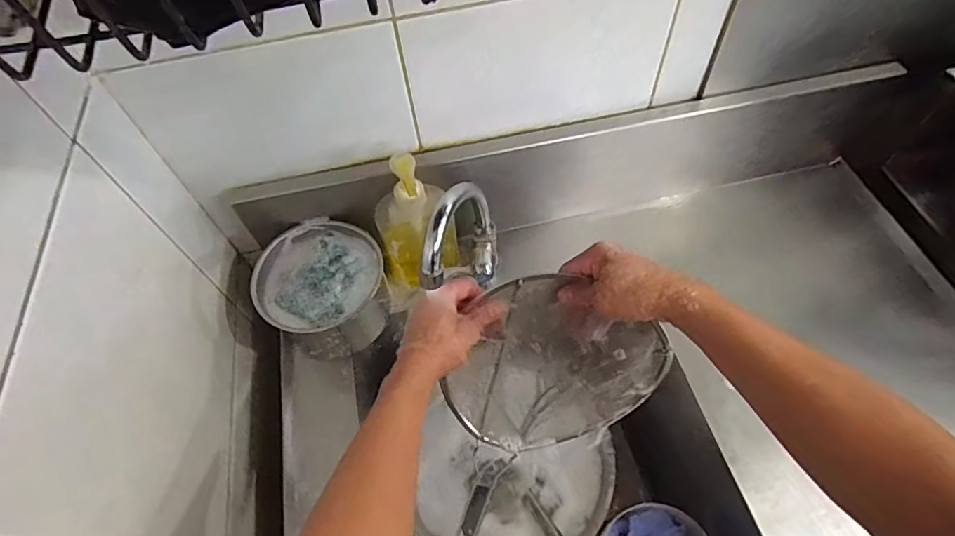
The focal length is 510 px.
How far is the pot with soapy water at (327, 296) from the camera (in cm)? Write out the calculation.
Endpoints: (322, 217), (322, 359)
Physical size ≈ 18.4 cm
Size in pixels = 359 - 217 = 142 px
Depth = focal length × physical size / size in pixels = 510 × 18.4 / 142 = 66.1 cm
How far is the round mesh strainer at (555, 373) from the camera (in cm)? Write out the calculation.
Endpoints: (486, 293), (658, 386)
Physical size ≈ 21.7 cm
Size in pixels = √((658 - 486)² + (386 - 293)²) = 196 px
Depth = focal length × physical size / size in pixels = 510 × 21.7 / 196 = 56.5 cm
